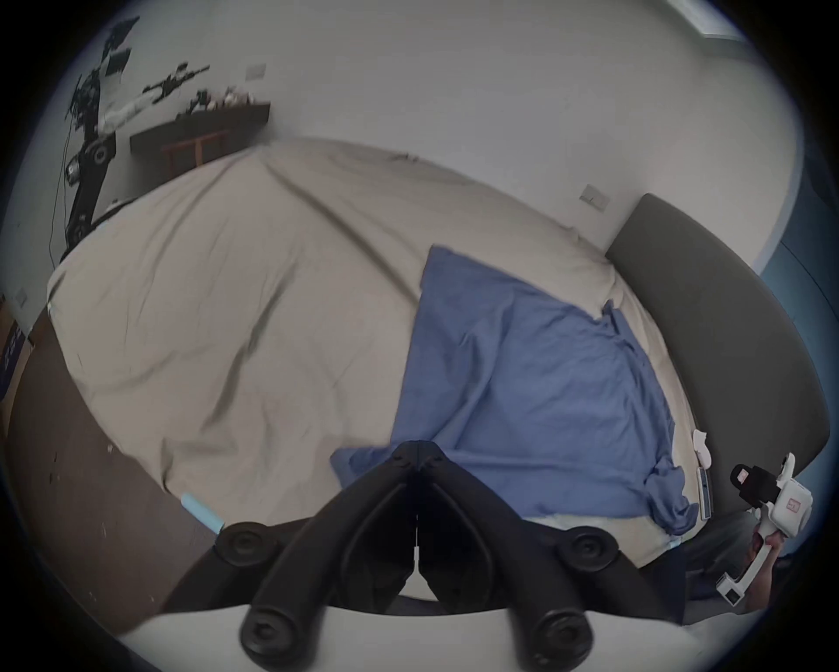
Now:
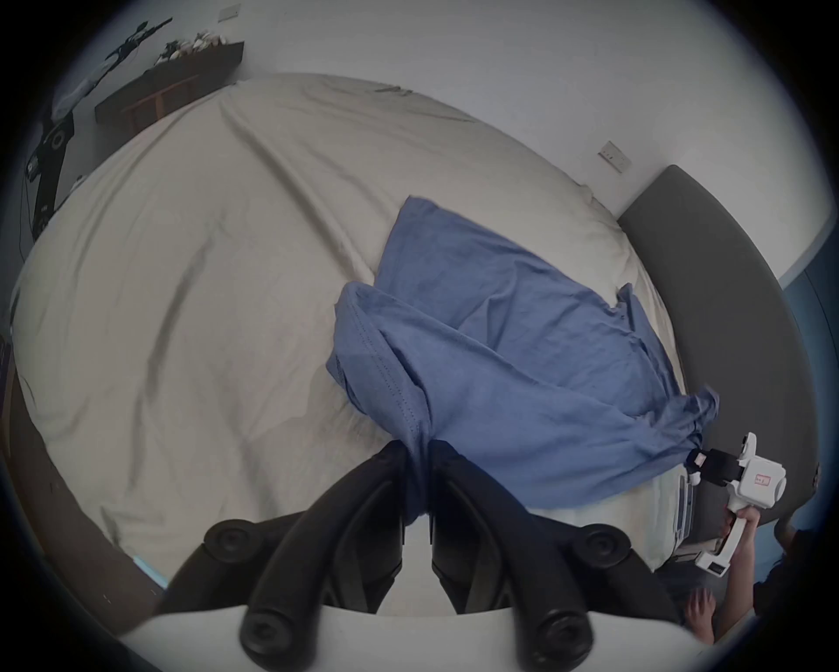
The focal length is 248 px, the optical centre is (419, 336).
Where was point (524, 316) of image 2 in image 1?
[522, 321]
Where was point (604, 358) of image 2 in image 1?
[592, 352]
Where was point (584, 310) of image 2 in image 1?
[571, 320]
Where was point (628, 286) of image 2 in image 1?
[610, 302]
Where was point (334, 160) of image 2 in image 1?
[375, 217]
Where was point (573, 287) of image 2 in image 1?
[560, 304]
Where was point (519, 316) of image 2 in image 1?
[518, 321]
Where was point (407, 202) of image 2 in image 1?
[432, 249]
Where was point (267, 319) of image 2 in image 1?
[351, 313]
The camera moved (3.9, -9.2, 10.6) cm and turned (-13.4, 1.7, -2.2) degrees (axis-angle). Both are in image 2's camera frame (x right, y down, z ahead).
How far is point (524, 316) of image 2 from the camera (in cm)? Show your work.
In image 1: (522, 321)
Lens distortion: small
Corrected for the turn = (522, 321) rotated by (13.4, -1.7, 2.2) degrees = (519, 265)
Disparity in y = 265 − 316 = -51 px
Pixels from centre = 265 − 336 = -71 px
Depth = (focal length × move down − pixels from centre × move ahead) / disparity = (248 × (-9.2) − (-71) × 10.6) / (-51) = (-2281.6 − (-752.6)) / (-51) = -1529 / (-51) = 30.0 cm
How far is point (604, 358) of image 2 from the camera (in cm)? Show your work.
In image 1: (592, 352)
Lens distortion: too large to triangulate
Depth ≈ 34.1 cm
